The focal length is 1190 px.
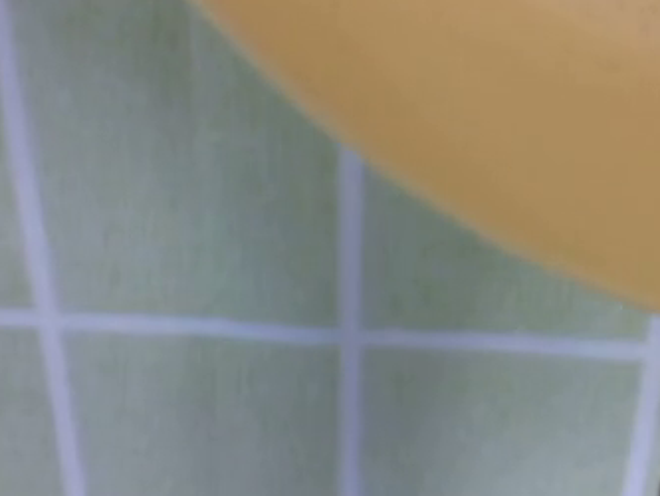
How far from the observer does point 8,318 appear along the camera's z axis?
18.9 cm

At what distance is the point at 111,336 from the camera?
0.188 m

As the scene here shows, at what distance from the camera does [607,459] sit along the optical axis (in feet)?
0.607

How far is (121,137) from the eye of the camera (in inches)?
6.67

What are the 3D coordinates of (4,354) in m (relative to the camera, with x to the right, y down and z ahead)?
(-0.051, 0.017, 0.193)

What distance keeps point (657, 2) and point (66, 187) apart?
3.38 inches

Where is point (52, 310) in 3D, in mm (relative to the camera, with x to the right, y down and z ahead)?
(-42, 10, 187)

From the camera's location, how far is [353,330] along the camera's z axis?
7.08 inches

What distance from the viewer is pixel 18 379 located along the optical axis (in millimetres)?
195

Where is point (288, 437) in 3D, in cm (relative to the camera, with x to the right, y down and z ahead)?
(-0.7, 3.1, 19.3)

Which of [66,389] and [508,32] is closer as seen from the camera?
[508,32]

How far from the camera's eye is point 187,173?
17.1 centimetres

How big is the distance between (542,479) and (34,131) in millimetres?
94

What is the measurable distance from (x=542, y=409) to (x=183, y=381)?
2.22 inches

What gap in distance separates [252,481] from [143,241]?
0.048 meters

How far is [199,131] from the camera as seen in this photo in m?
0.167

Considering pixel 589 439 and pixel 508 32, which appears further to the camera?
pixel 589 439

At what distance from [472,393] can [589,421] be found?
1.9 centimetres

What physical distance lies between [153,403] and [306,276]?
1.44 inches

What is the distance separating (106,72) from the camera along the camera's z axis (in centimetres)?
16.5

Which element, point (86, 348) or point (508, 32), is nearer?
point (508, 32)
